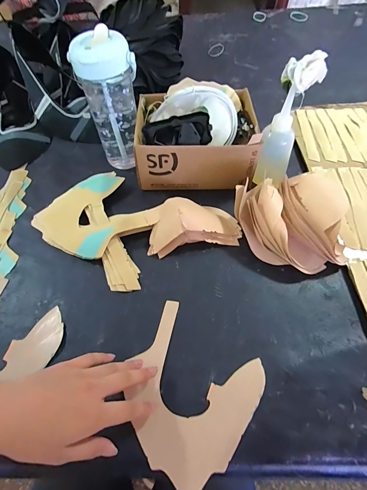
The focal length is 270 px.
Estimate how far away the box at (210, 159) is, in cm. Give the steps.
Endpoints: (134, 145), (261, 145)
True span ≈ 23.3 cm
Span in pixels = 261 - 134 = 127 px
Depth = focal length * true span / span in pixels = 270 * 23.3 / 127 = 49.5 cm
